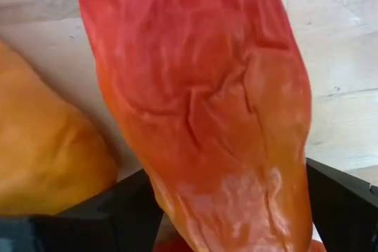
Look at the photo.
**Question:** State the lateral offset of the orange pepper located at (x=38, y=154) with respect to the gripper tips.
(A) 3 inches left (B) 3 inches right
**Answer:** (A) 3 inches left

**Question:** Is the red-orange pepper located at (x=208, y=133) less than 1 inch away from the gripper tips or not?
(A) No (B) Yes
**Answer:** (A) No

